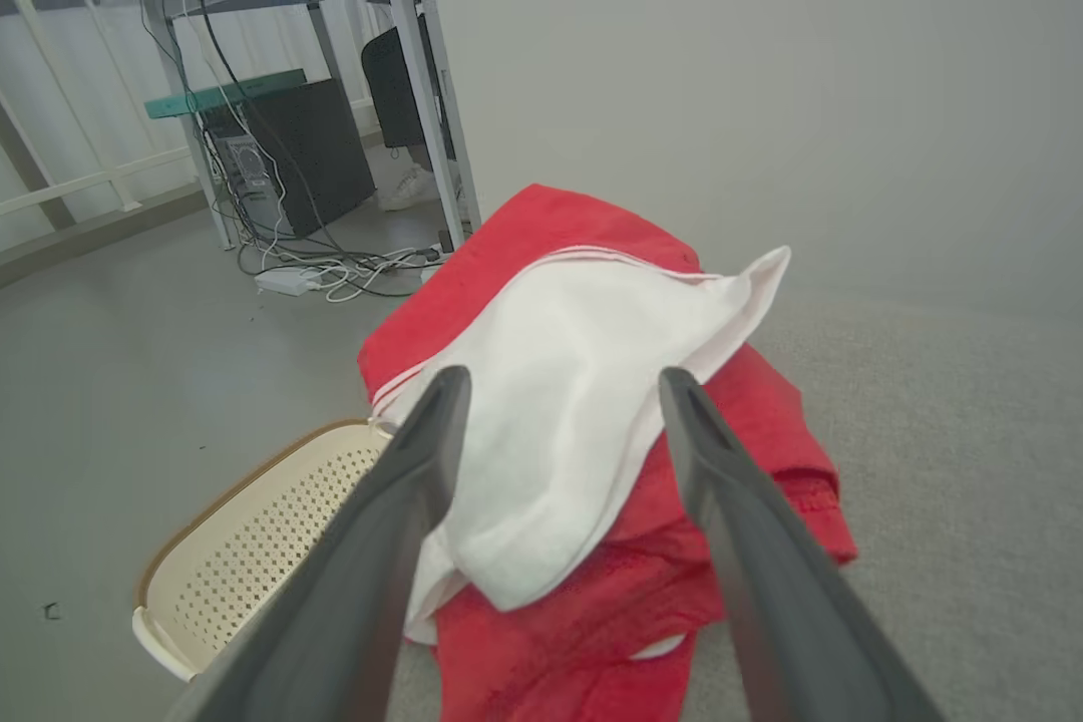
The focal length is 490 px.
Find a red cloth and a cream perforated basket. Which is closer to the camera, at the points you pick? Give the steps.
Red cloth: at (534, 660), depth ≈ 13.5 cm
Cream perforated basket: at (223, 565), depth ≈ 53.7 cm
Comparison: 13.5 < 53.7
Closer to the camera: red cloth
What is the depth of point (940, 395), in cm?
25.1
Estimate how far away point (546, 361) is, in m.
0.16
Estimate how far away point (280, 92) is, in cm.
131.9
